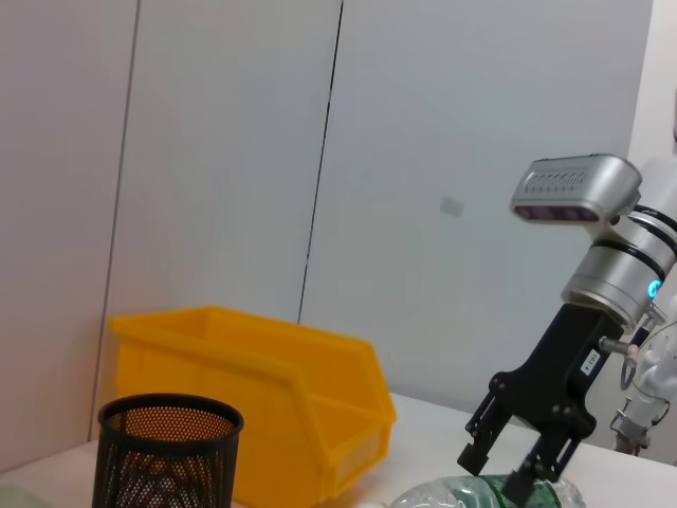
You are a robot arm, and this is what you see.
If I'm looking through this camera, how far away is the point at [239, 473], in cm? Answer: 49.0 centimetres
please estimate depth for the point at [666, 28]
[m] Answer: 2.238 metres
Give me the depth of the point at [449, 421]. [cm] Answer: 78.0 centimetres
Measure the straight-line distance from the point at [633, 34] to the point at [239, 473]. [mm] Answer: 688 millimetres
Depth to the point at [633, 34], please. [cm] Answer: 79.4 centimetres
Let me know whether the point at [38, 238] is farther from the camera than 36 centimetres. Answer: yes
